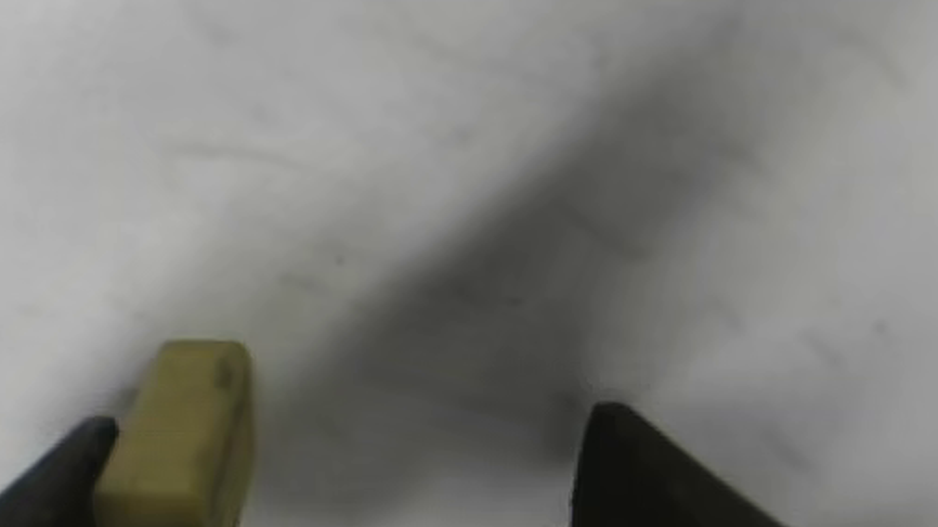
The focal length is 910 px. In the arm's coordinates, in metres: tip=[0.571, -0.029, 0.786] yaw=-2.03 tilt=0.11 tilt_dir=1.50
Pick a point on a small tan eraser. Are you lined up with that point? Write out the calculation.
Small tan eraser: at (179, 481)
Going straight down, the gripper lands at: (363, 435)
Offset right in the picture ≈ -0.017 m
Offset up in the picture ≈ 0.015 m (as if seen from straight overhead; perspective puts the point's pixel below the landing spot)
Picture right, in the arm's axes = (cos(yaw), sin(yaw)) = (cos(-2.03), sin(-2.03)) = (-0.443, -0.896)
Picture up, in the arm's axes = (-sin(yaw), cos(yaw)) = (0.896, -0.443)
Move = offset right * picture right + offset up * picture up = -0.017 * (-0.443, -0.896) + 0.015 * (0.896, -0.443) = (0.021, 0.009) m
New position = tip + move = (0.571, -0.029) + (0.021, 0.009) = (0.592, -0.020) m
Distance to move = sqrt(0.021^2 + 0.009^2) = 0.023 m
Lined up (within 0.02 m)? 0.023 >= 0.02, so no
